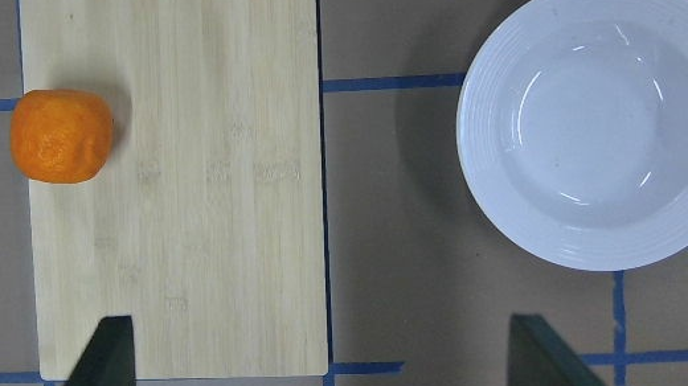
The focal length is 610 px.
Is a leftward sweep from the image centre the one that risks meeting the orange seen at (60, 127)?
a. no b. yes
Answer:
b
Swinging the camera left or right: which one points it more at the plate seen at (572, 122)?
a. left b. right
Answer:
b
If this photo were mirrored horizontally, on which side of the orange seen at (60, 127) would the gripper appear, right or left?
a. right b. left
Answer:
b
